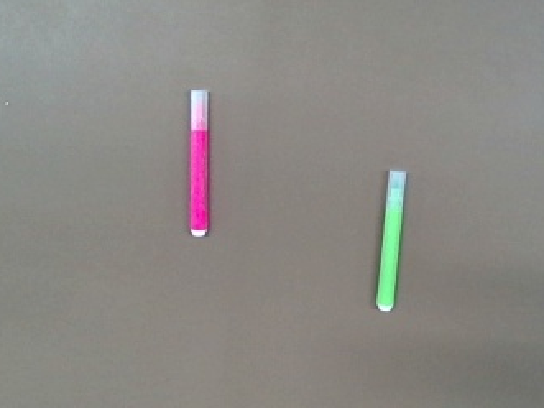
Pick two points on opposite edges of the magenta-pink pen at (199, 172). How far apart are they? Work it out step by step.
Physical size ≈ 13.3 cm
Opposite edges: (199, 91), (199, 236)
Size in the image = 236 - 91 = 145 px
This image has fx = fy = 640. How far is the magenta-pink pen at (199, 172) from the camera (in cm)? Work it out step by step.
Depth = focal length × physical size / size in the image = 640 × 13.3 / 145 = 58.7 cm
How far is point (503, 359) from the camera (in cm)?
62.0
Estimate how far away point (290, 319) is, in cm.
61.5
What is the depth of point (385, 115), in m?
0.581
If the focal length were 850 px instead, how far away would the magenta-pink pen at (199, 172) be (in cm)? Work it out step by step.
Depth = focal length × physical size / size in the image = 850 × 13.3 / 145 = 78.0 cm
